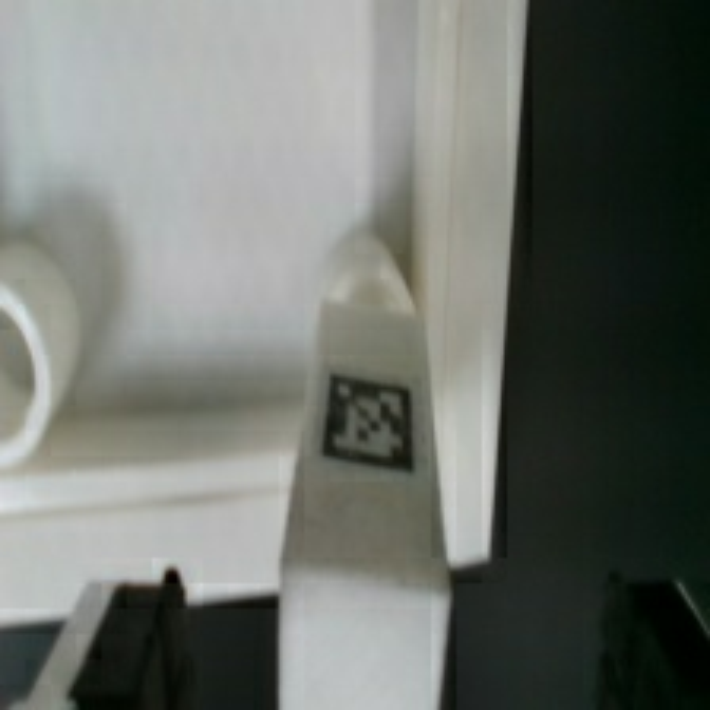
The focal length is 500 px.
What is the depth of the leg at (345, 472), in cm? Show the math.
Physical size ≈ 2.9 cm
Edges: (296, 472), (435, 472)
Size in pixels = 435 − 296 = 139 px
Depth = focal length × physical size ÷ size in pixels = 500 × 2.9 ÷ 139 = 10.4 cm
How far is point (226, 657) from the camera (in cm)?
20.9
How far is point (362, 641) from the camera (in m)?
0.092
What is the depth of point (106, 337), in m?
0.174
